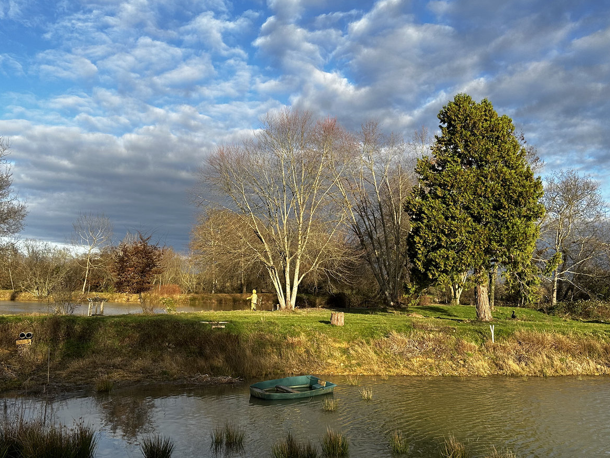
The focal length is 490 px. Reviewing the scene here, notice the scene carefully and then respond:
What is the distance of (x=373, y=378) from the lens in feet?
64.6

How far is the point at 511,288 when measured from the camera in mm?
29615

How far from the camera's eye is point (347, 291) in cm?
4812

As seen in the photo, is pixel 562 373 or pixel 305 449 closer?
pixel 305 449

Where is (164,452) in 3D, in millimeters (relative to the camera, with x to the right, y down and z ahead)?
(-2805, 4460, 9454)

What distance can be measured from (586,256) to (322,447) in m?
41.7

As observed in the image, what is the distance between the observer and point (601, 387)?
18.7 metres

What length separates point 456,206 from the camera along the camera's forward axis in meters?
28.6

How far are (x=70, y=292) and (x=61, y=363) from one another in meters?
10.1

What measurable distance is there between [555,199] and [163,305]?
33.8 meters

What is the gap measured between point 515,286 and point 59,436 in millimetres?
32365

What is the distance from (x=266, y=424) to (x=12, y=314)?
16518mm

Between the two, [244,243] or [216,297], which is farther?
[216,297]

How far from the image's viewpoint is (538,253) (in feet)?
143

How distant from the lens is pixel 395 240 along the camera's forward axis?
4172 cm

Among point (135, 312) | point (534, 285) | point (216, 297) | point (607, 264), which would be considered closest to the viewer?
point (534, 285)

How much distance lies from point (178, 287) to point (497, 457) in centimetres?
5697

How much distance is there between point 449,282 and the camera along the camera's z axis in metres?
28.0

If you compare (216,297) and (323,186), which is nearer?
(323,186)

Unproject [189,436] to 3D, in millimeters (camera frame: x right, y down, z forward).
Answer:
(-2752, 4919, 11285)

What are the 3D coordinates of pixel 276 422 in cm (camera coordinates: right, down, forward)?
(-77, 517, 1285)

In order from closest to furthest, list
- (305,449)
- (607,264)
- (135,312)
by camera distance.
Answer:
(305,449), (135,312), (607,264)

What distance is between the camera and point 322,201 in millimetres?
38022
